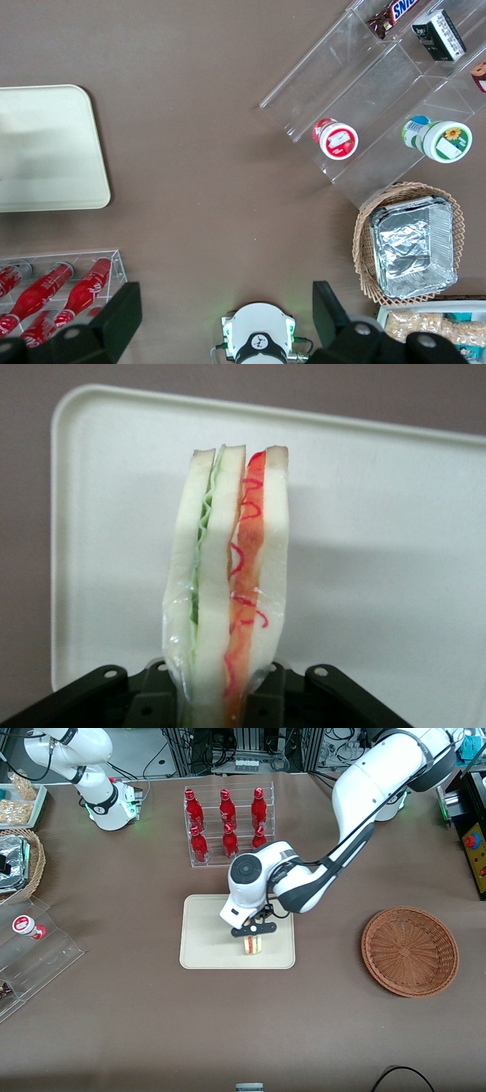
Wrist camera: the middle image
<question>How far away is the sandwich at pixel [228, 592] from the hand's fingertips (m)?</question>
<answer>approx 0.069 meters</answer>
